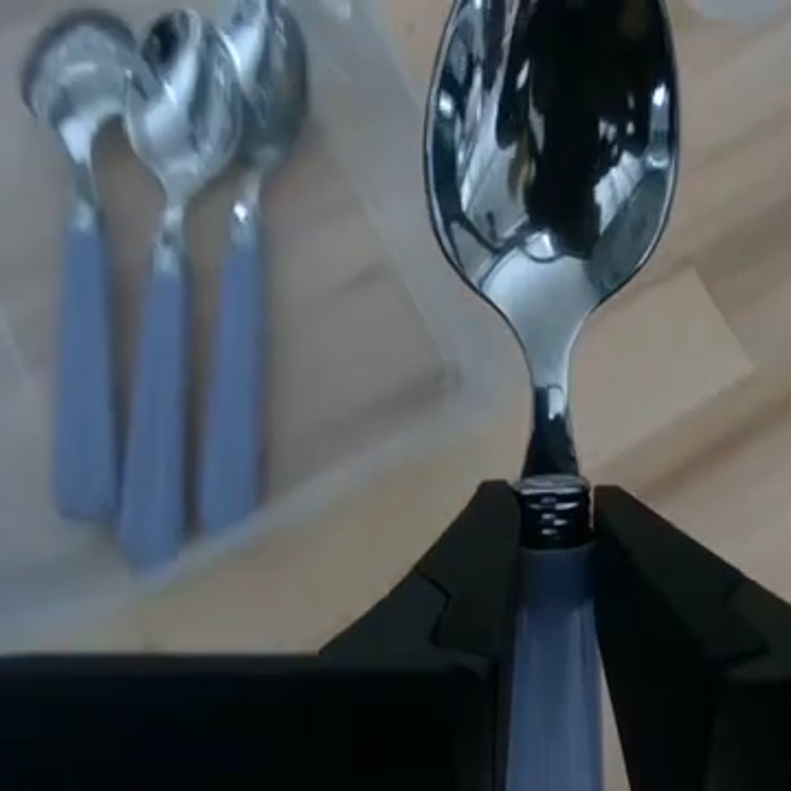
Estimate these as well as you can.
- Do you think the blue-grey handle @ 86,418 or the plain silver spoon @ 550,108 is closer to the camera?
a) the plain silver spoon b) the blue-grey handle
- a) the plain silver spoon
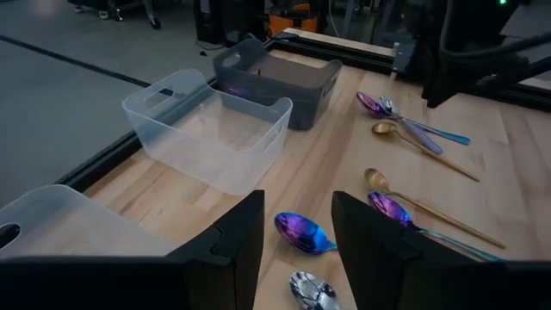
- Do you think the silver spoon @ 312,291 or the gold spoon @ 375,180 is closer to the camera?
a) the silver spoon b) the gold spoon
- a) the silver spoon
